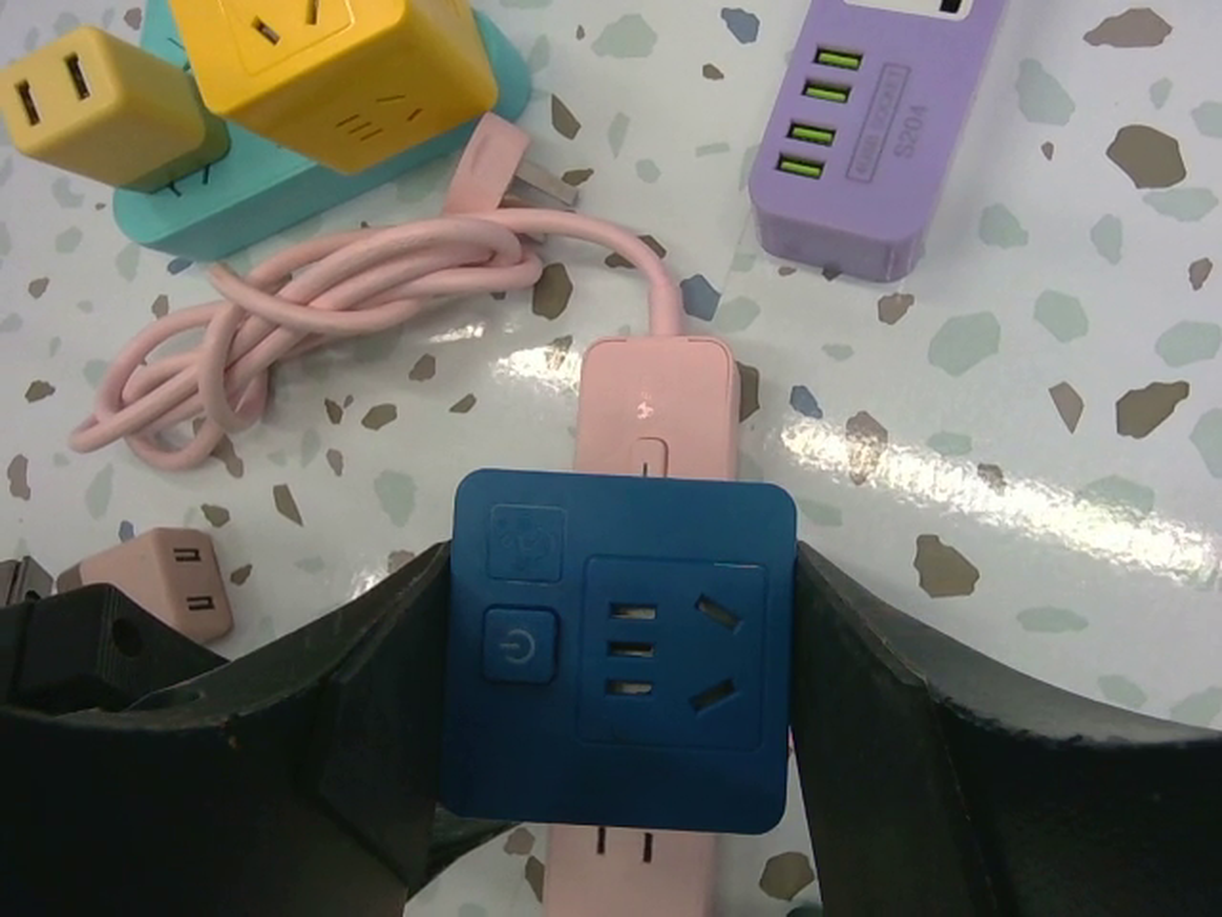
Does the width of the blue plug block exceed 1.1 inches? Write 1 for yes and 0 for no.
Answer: 1
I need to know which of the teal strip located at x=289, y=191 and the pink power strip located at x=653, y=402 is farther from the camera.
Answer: The teal strip.
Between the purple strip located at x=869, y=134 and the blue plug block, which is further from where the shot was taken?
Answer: The purple strip.
